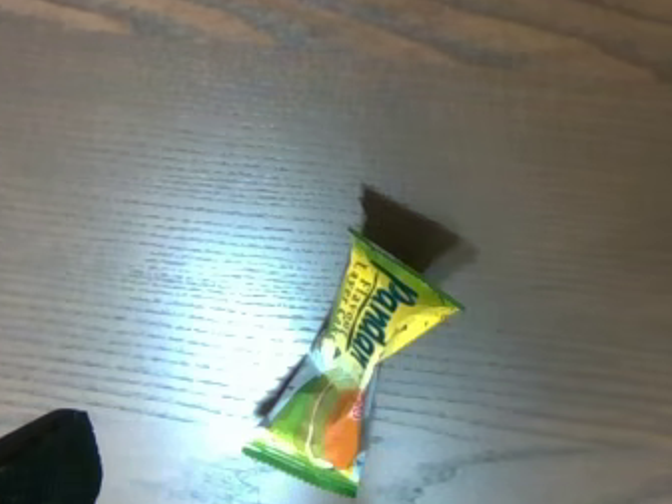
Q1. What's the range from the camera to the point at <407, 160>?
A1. From where the picture was taken, the point at <407, 160> is about 10.9in away.

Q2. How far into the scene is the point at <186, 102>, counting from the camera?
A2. Measured from the camera, the point at <186, 102> is 10.8in away.

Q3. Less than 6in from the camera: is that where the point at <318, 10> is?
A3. no

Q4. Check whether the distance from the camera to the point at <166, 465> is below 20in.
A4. yes

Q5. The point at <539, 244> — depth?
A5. The z-distance from the camera to the point at <539, 244> is 11.3in.

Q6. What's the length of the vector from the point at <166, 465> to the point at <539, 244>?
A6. The segment joining the point at <166, 465> and the point at <539, 244> has a length of 8.2in.

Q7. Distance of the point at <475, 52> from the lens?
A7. The point at <475, 52> appears at a camera distance of 10.3in.

